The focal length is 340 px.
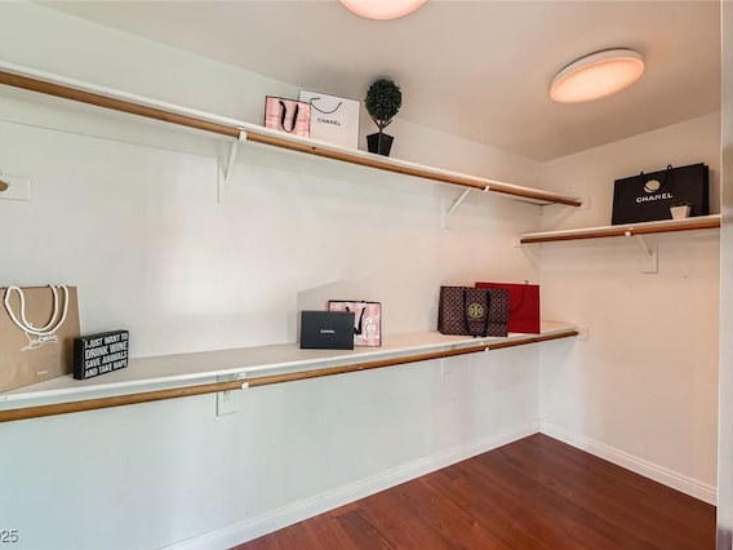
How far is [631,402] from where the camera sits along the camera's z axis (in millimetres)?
2127

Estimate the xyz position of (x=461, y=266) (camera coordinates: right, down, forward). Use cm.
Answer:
(61, -5, 220)

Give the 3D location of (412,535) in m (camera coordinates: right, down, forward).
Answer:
(0.21, 1.18, 1.53)

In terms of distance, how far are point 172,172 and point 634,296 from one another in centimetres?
264

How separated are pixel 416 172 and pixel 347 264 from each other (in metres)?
0.57

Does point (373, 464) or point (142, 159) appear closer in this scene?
point (142, 159)

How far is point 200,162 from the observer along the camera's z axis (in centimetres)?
140

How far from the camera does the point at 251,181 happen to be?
150 centimetres

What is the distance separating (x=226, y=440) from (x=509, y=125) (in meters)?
2.25

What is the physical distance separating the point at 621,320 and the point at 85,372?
276 cm

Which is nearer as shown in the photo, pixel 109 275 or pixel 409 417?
pixel 109 275

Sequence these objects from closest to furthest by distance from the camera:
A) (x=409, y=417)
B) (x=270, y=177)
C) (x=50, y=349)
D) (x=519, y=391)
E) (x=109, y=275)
(x=50, y=349), (x=109, y=275), (x=270, y=177), (x=409, y=417), (x=519, y=391)

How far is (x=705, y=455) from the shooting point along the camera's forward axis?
184 centimetres

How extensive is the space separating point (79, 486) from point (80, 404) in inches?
15.7

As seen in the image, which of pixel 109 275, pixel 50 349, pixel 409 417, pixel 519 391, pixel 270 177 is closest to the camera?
pixel 50 349

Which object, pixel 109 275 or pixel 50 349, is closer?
pixel 50 349

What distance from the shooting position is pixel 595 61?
1337 millimetres

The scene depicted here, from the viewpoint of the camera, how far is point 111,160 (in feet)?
4.06

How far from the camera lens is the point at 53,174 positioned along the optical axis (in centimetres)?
115

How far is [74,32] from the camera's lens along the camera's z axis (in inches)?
46.6

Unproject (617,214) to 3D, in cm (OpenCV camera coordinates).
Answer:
(155, -37, 212)

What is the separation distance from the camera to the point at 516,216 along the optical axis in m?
2.49

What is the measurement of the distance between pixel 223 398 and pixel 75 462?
1.68 ft
